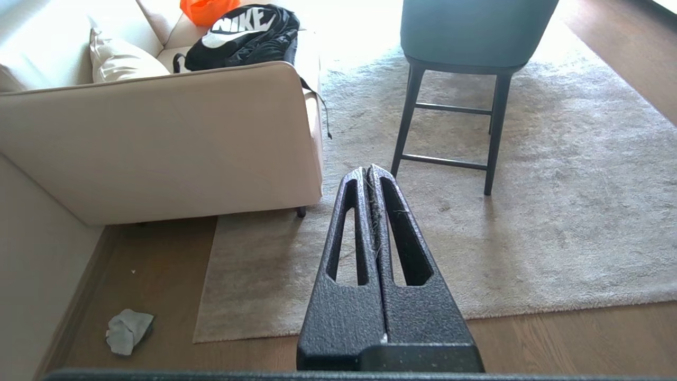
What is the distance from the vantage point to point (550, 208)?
1.25m

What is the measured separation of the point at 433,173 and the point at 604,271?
65.8 cm

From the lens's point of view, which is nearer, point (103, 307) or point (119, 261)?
point (103, 307)

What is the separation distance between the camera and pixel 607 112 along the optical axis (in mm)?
1553

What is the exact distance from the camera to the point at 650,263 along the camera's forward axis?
1.09 m

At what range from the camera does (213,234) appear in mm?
1316

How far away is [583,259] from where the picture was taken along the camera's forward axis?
112.0 cm

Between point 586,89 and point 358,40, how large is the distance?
1.31 metres

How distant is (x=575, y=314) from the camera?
1.02 m

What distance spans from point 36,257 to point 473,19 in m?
1.41

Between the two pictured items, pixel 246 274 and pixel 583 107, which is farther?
pixel 583 107

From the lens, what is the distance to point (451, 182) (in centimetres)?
137.0

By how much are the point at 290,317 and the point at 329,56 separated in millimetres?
1582

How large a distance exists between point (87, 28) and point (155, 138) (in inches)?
19.32

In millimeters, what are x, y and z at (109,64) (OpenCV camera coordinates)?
(-671, -378, 984)

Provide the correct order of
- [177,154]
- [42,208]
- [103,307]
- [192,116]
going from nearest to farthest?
[192,116] → [177,154] → [42,208] → [103,307]

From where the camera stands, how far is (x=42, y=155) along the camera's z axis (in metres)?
0.94

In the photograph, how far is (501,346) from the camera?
3.213ft

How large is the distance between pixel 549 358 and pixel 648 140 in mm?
1101

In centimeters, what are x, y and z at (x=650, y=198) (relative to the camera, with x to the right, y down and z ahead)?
(115.3, 1.7, 124.8)

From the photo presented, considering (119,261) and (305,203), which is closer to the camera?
(305,203)

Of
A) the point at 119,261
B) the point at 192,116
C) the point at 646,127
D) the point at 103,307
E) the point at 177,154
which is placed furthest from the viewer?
the point at 646,127

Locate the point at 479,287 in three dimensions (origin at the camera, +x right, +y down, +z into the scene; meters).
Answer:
(0.453, 0.301, 1.090)
